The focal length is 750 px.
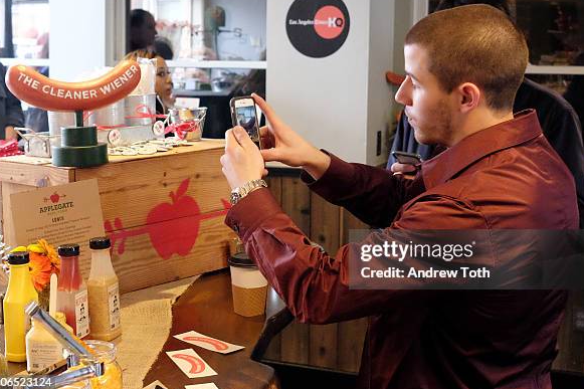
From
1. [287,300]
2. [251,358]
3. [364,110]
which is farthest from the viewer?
[364,110]

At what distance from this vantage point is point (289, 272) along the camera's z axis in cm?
134

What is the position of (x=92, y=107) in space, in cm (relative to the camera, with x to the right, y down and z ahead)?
(-49, -21, 185)

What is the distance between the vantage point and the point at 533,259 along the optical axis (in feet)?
4.36

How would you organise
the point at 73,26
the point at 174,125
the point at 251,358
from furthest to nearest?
the point at 73,26, the point at 174,125, the point at 251,358

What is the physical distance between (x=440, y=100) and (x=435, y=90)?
20 millimetres

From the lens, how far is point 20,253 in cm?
145

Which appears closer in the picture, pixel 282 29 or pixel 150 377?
pixel 150 377

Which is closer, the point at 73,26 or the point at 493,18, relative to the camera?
the point at 493,18

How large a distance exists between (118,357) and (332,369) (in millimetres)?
2339

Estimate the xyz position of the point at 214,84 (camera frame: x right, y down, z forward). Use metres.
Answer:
(-0.41, -0.58, 3.96)

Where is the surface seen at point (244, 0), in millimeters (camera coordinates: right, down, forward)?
(-243, -997, 3859)

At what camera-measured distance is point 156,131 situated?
2.18m

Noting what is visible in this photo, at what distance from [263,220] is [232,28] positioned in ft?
8.78

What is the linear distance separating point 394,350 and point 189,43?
9.54 feet

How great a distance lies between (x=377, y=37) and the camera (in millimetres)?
3513

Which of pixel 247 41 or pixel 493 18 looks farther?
pixel 247 41

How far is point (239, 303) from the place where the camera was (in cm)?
185

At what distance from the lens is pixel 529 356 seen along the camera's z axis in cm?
140

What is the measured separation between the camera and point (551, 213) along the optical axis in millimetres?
1330

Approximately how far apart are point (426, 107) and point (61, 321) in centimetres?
82

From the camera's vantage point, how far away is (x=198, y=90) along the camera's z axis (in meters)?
3.98

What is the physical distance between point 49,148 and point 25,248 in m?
0.43
